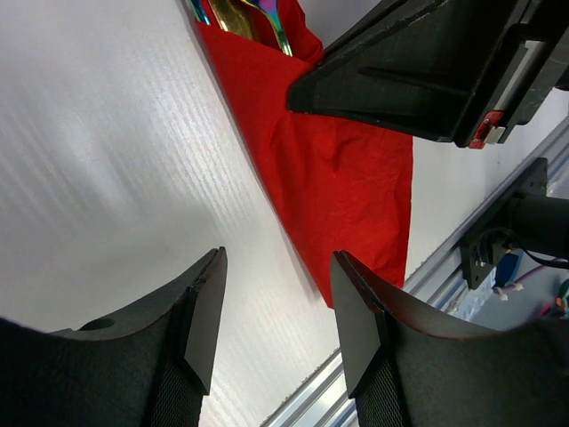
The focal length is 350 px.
Prompt: farther from camera: the surface at [239, 142] or the surface at [453, 211]?
(A) the surface at [453, 211]
(B) the surface at [239, 142]
Response: A

Prompt: Work out how far the surface at [324, 400] is from the camera's viewpoint.
(A) 26 cm
(B) 57 cm
Response: A

Prompt: how much deeper in the frame is the surface at [255, 143] than the surface at [176, 339]
(A) 26 cm
(B) 10 cm
(C) 44 cm
(D) 16 cm
Response: B

